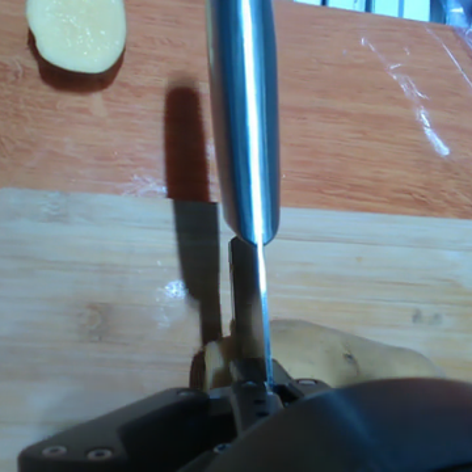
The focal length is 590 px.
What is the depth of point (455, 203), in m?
0.328
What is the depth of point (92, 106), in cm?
32.4
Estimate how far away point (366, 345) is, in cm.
25.1
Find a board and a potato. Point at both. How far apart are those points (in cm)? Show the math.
Board: pixel (108, 308), depth ≈ 28.8 cm
Potato: pixel (78, 26), depth ≈ 30.9 cm
Difference across the image ≈ 14.5 cm
Depth difference = 30.9 − 28.8 = 2.1 cm
Straight-line distance = √(difference across the image² + depth difference²) = √(14.5² + 2.1²) = 14.7 cm
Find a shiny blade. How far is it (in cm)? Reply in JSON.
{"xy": [244, 253], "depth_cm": 18.9}
